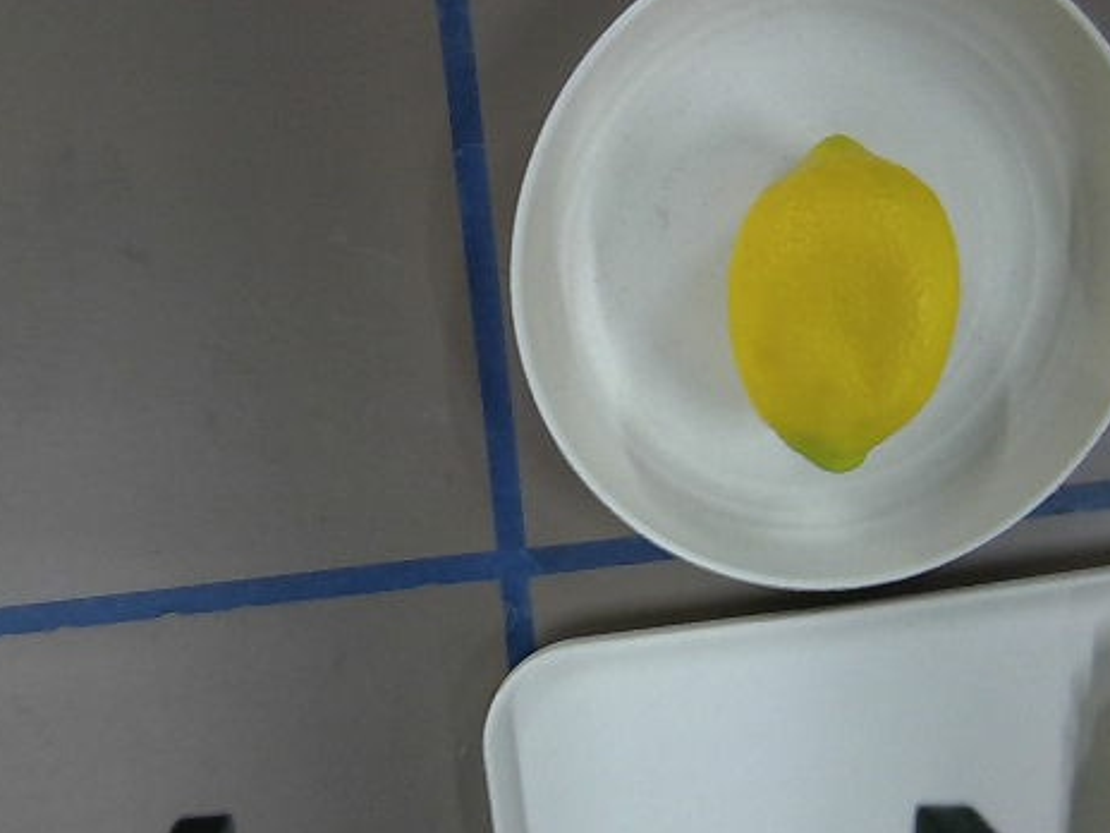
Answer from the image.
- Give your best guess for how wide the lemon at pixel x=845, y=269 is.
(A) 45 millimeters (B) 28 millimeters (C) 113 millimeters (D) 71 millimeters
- (D)
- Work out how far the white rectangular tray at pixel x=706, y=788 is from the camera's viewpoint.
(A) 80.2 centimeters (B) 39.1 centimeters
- (B)
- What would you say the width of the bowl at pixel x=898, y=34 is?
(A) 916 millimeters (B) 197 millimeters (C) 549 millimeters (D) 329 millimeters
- (B)
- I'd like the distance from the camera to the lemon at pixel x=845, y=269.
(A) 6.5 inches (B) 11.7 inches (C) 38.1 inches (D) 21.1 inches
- (B)
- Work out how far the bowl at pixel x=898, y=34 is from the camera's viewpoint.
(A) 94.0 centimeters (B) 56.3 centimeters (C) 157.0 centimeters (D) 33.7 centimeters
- (D)
